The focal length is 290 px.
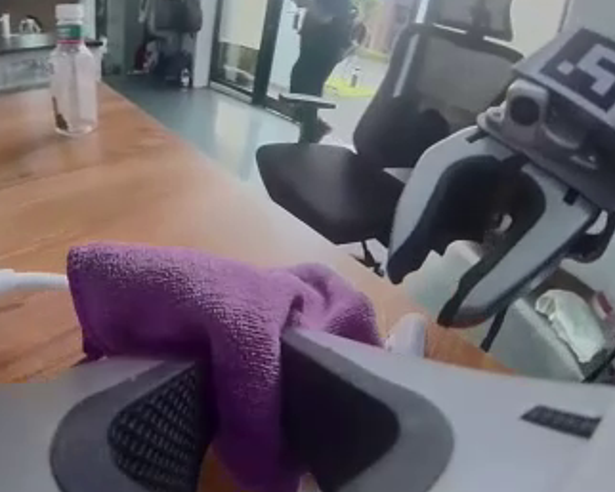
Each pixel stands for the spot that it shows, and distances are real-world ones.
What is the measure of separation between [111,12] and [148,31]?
3.463 feet

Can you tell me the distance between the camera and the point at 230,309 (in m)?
0.088

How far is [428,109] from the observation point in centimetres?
88.3

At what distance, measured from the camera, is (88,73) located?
0.981ft

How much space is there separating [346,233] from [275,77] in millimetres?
2600

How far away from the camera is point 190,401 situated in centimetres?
7.8

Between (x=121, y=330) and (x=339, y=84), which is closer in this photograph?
(x=121, y=330)

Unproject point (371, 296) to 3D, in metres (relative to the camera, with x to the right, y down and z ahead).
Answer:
(0.061, 0.048, 0.282)

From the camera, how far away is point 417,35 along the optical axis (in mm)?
882

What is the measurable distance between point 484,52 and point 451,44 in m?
0.124

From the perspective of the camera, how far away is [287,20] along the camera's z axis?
2279 mm

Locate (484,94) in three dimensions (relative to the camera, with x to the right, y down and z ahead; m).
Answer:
(0.545, -0.419, 0.745)

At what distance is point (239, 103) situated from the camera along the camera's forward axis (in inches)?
111.54

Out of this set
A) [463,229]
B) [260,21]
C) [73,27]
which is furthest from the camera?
[260,21]

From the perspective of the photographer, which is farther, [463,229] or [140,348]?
[463,229]

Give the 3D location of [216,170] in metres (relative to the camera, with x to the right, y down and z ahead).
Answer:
(-0.123, -0.103, 0.371)

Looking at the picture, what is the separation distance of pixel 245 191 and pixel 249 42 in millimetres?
3190

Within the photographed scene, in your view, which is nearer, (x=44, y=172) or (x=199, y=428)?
(x=199, y=428)

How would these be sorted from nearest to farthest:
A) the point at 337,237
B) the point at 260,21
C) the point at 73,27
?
the point at 73,27, the point at 337,237, the point at 260,21

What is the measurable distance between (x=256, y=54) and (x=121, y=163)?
3.064m

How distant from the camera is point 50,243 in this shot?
20.0 cm

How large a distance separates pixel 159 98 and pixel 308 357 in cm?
324.5

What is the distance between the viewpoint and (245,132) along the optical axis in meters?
2.300
